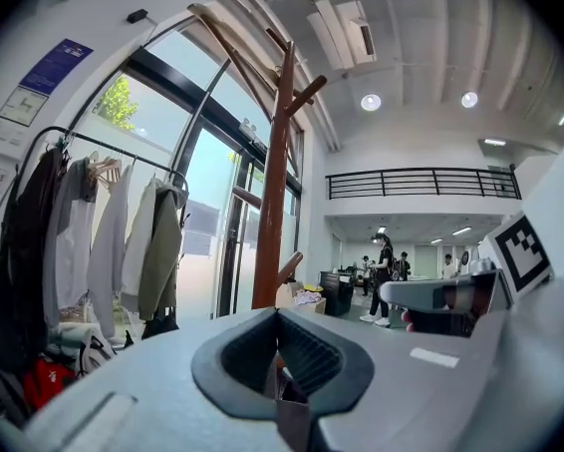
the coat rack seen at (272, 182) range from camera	0.20 metres
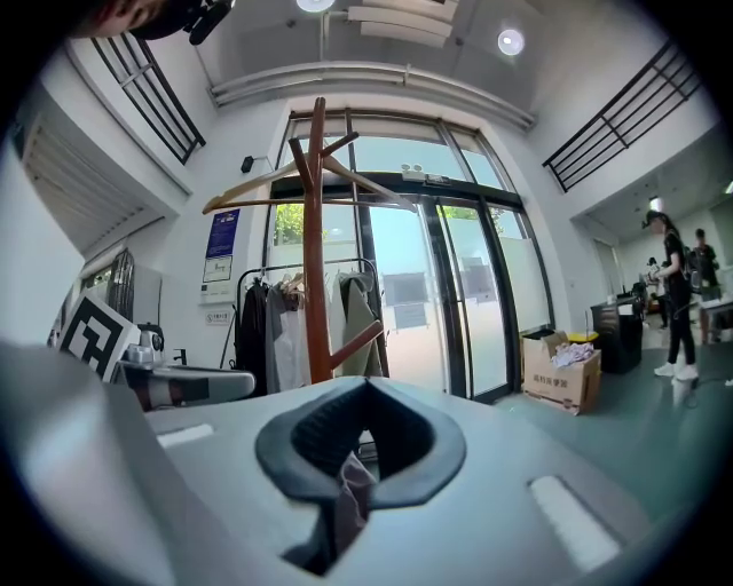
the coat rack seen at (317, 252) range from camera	0.24 metres
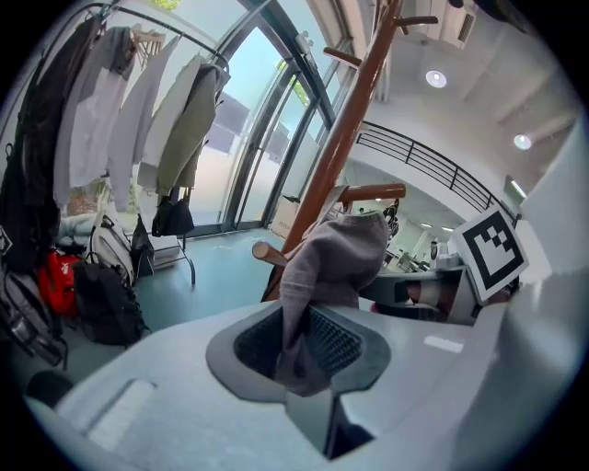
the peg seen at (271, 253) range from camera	0.12 metres
